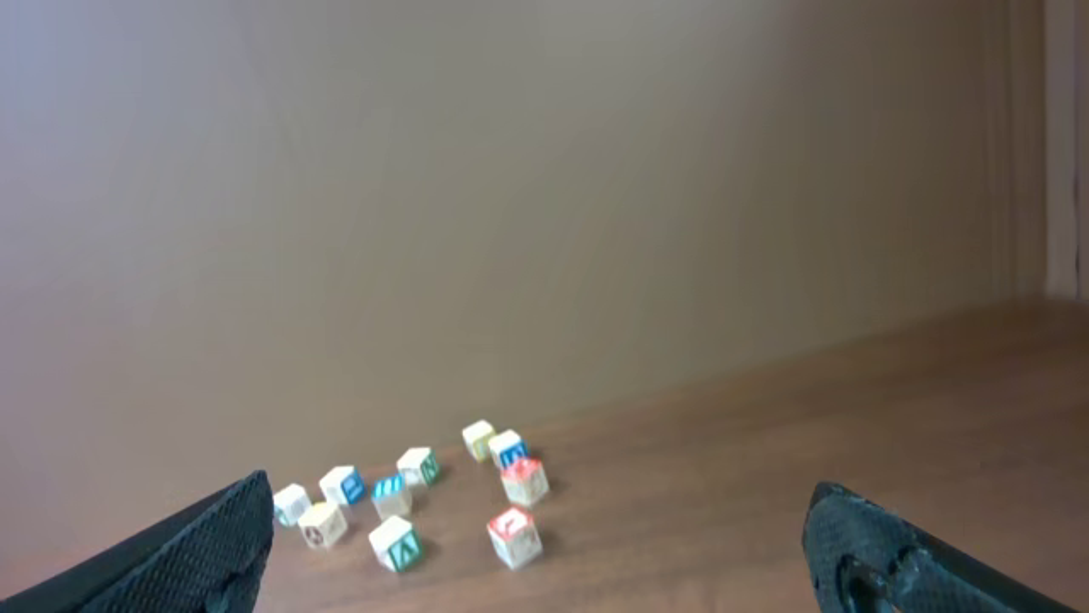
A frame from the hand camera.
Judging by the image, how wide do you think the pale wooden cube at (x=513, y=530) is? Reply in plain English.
Approximately 3.7 cm.
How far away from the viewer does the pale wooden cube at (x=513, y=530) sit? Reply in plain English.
It's 44.0 cm away.
